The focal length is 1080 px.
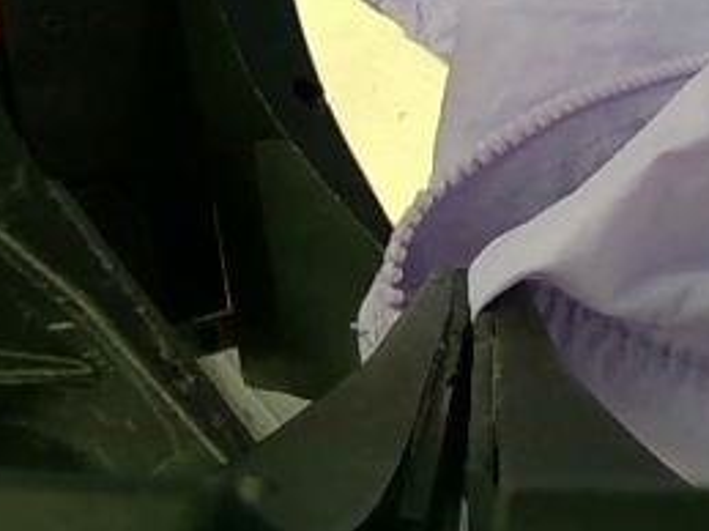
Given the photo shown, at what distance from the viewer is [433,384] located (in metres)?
0.101

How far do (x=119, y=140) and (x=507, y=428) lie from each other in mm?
146

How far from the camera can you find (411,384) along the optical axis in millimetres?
101

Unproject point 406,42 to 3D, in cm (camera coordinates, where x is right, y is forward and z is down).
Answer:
(2.5, 50.5, -10.6)

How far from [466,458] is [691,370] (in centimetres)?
7.4

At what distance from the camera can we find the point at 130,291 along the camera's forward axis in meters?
0.175

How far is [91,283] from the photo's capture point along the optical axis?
17.5 centimetres

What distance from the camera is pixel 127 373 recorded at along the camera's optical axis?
17.4 cm

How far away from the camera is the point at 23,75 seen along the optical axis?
20.5 cm

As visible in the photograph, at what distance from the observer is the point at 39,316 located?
7.27 inches

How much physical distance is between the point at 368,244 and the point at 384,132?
30.9 centimetres

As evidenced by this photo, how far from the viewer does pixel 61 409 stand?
7.36 inches

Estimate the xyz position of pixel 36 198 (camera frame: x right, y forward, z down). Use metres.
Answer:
(-0.050, 0.180, -0.011)

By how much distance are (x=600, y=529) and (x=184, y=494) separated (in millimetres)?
13

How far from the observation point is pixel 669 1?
0.282m

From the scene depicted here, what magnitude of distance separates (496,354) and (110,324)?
8.2 centimetres

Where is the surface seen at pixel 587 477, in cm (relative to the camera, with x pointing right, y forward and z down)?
(1.7, 7.8, 1.6)
